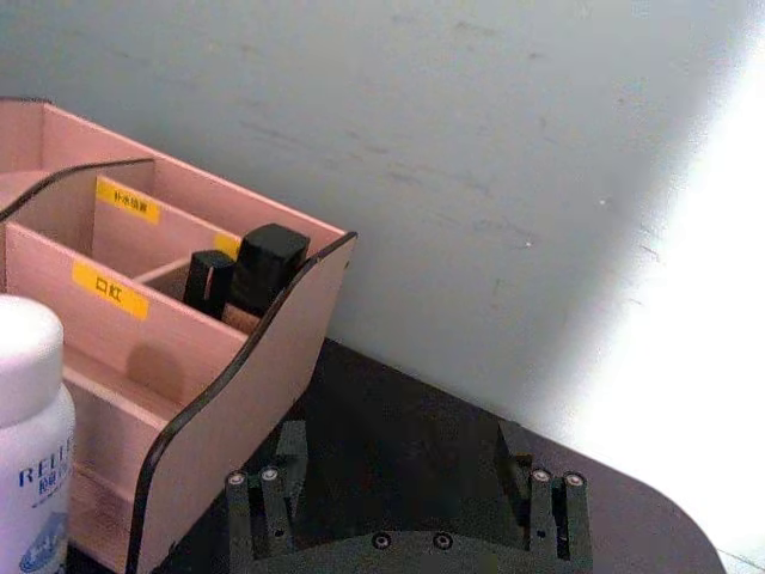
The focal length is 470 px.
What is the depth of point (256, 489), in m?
0.13
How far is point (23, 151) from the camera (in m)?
0.37
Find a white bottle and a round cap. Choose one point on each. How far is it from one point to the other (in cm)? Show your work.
White bottle: pixel (36, 403), depth: about 14.1 cm
Round cap: pixel (30, 328), depth: about 13.8 cm
Difference across the image: about 2.3 cm
Depth difference = 14.1 - 13.8 = 0.3 cm
Straight-line distance = sqrt(difference across the image^2 + depth difference^2) = sqrt(2.3^2 + 0.3^2) = 2.3 cm
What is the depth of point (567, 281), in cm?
39.2
